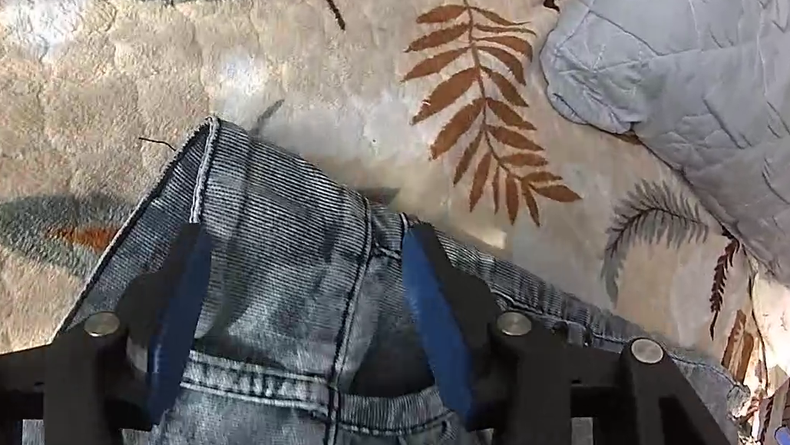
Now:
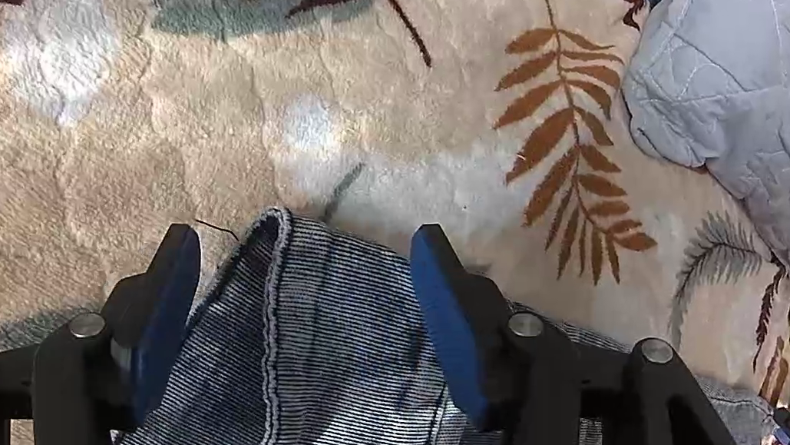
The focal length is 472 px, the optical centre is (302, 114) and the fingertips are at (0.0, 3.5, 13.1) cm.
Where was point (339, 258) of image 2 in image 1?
[258, 164]
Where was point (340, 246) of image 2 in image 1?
[259, 150]
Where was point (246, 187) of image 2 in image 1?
[186, 112]
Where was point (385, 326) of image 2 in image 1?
[302, 222]
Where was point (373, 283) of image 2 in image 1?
[291, 184]
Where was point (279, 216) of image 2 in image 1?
[209, 130]
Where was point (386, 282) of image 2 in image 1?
[302, 184]
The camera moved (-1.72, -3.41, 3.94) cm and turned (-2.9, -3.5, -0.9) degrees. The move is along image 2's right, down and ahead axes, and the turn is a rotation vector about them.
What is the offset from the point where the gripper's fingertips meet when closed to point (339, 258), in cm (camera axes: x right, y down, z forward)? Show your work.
Match in image 1: (258, 164)
Lens distortion: small
Without the rotation = (258, 164) rotated by (2.9, 3.5, 0.9) degrees = (286, 139)
Disparity in y = 139 - 258 = -119 px
Pixels from centre = 139 - 114 = 25 px
Depth = (focal length * move down - pixels from centre * move ahead) / disparity = (472 * (-3.41) - 25 * 3.94) / (-119) = (-1609.52 - 98.5) / (-119) = -1708.02 / (-119) = 14.4 cm
Right of the camera = (x - centre x) * depth / focal length = (339 - 302) * 14.4 / 472 = 1.1 cm
Down from the camera = (y - centre y) * depth / focal length = (258 - 114) * 14.4 / 472 = 4.4 cm
Offset = (right, down, depth) - fingertips = (1.1, 4.4, 14.4) - (0.0, 3.5, 13.1) = (1.1, 0.9, 1.3) cm
Would closing now pinch that exact spot? maybe
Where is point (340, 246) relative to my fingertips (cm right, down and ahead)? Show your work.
Match in image 1: (259, 150)
Lens distortion: small
Without the rotation = (259, 150) rotated by (2.9, 3.5, 0.9) degrees = (288, 125)
Disparity in y = 125 - 246 = -121 px
Pixels from centre = 125 - 114 = 11 px
Depth = (focal length * move down - pixels from centre * move ahead) / disparity = (472 * (-3.41) - 11 * 3.94) / (-121) = (-1609.52 - 43.34) / (-121) = -1652.86 / (-121) = 13.7 cm
Right of the camera = (x - centre x) * depth / focal length = (340 - 302) * 13.7 / 472 = 1.1 cm
Down from the camera = (y - centre y) * depth / focal length = (246 - 114) * 13.7 / 472 = 3.8 cm
Offset = (right, down, depth) - fingertips = (1.1, 3.8, 13.7) - (0.0, 3.5, 13.1) = (1.1, 0.3, 0.6) cm
Would closing now pinch that exact spot? yes
